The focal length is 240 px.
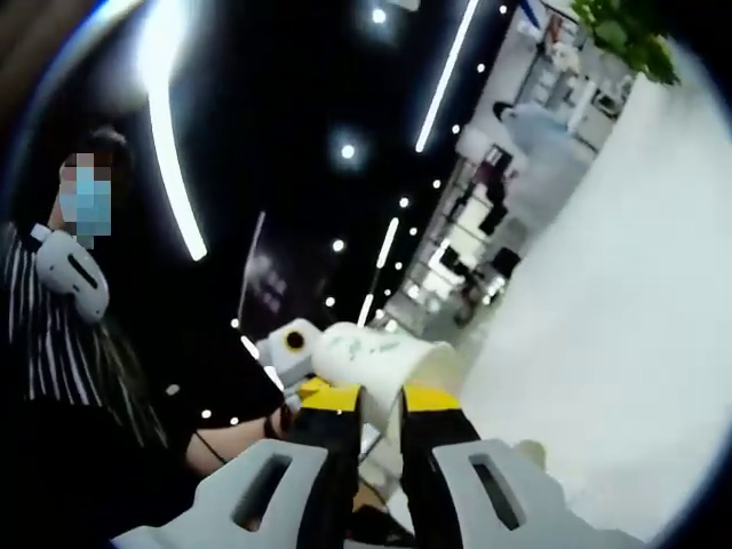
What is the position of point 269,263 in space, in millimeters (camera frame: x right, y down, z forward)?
(-374, -50, 768)

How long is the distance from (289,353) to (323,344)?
0.117 metres

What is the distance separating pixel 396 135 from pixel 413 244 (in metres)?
3.043

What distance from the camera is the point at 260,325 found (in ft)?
2.855

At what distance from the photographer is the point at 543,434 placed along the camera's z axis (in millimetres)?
228

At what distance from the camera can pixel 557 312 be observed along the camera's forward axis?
0.437 metres

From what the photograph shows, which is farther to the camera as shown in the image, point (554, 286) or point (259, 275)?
point (259, 275)

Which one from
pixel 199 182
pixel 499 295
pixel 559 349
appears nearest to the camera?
pixel 559 349

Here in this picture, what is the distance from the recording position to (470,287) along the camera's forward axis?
5.184m

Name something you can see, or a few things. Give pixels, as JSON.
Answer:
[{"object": "worktop", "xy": [618, 343]}]

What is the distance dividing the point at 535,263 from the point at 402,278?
5441 mm

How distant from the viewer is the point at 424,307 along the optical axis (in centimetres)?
565.8

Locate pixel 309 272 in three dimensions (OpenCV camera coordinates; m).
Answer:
(-0.206, -0.016, 0.700)

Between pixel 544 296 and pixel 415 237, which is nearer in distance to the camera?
pixel 544 296

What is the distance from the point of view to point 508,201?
1061mm

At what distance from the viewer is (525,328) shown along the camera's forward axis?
1.856 feet

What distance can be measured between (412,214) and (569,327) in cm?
505.8

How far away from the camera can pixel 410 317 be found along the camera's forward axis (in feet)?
19.005
